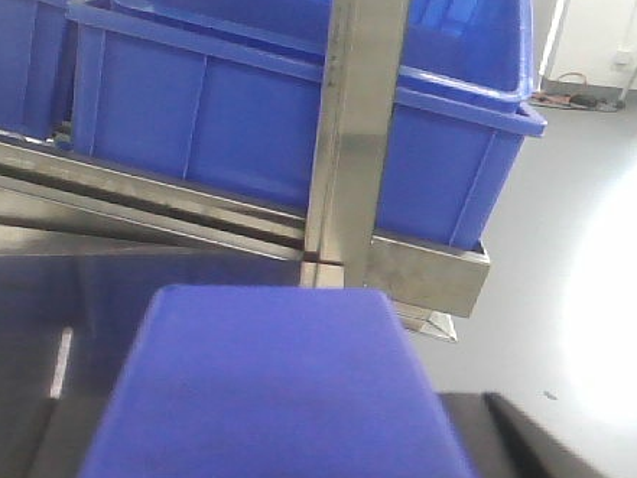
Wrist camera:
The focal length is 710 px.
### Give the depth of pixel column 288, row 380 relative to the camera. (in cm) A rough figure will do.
About 9 cm.

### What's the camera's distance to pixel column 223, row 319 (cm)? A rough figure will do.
About 11 cm.

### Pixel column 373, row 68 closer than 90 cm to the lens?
Yes.

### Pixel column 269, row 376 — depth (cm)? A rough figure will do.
About 9 cm.

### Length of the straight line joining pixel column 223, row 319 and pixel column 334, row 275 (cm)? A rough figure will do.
About 56 cm.

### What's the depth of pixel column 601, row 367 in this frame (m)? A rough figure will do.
About 1.86 m.

